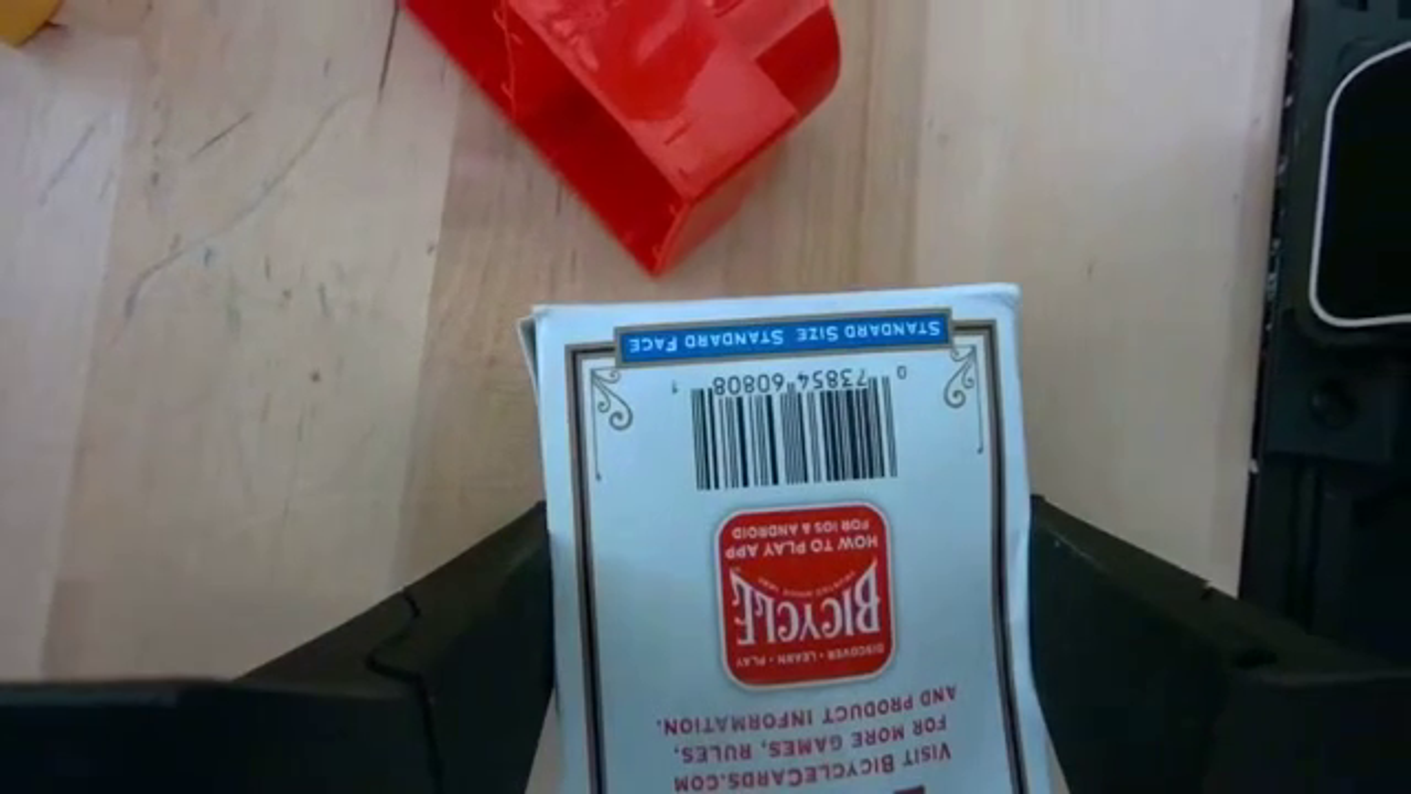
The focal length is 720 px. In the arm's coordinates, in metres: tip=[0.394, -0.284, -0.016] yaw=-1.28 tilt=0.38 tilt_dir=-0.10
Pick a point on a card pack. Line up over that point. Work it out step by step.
Card pack: pixel (794, 552)
Where the gripper would land: (777, 527)
Error right in the image ~ -0.004 m
Error up in the image ~ 0.001 m
Image right, in the arm's axes = (cos(yaw), sin(yaw)) = (cos(-1.28), sin(-1.28)) = (0.287, -0.958)
Image up, in the arm's axes = (-sin(yaw), cos(yaw)) = (0.958, 0.287)
Move = error right * image right + error up * image up = -0.004 * (0.287, -0.958) + 0.001 * (0.958, 0.287) = (0.000, 0.004) m
Target = tip + move = (0.394, -0.284) + (0.000, 0.004) = (0.394, -0.280) m
Length of the move = sqrt(0.000**2 + 0.004**2) = 0.004 m
Already lined up (within 0.02 m)? 0.004 < 0.02, so yes
